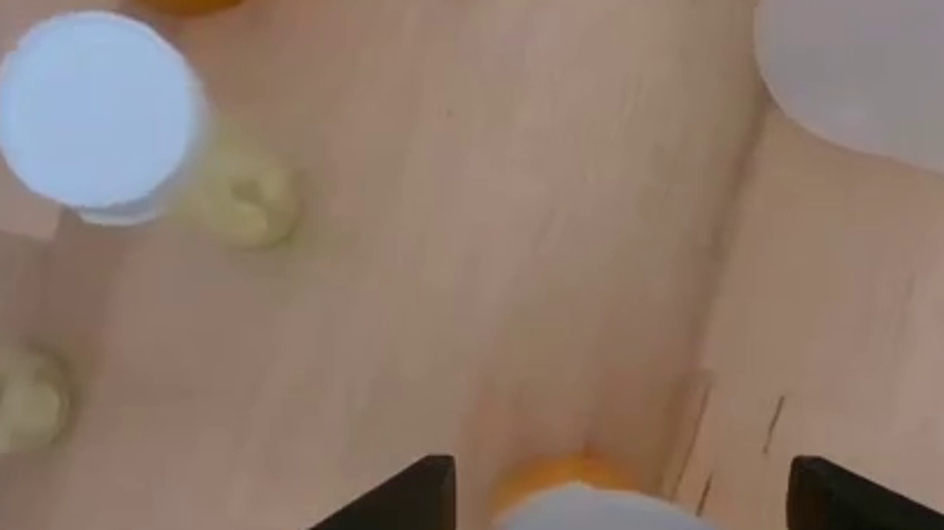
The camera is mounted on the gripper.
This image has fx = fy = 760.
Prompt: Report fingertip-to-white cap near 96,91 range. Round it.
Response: 9 centimetres.

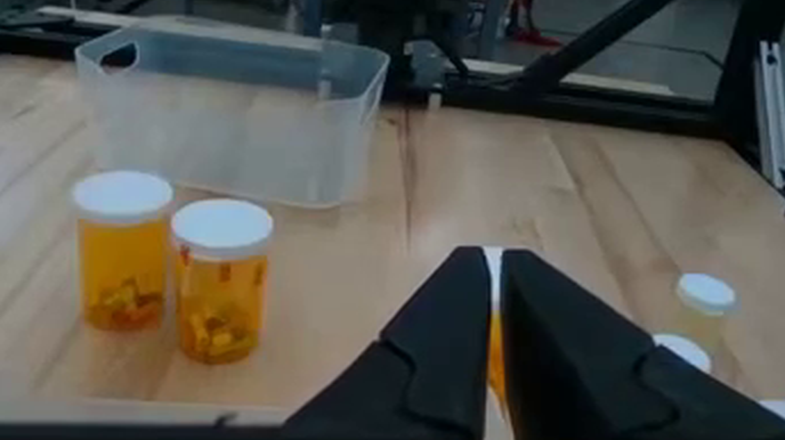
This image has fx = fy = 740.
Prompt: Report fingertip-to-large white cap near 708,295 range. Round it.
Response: 28 centimetres.

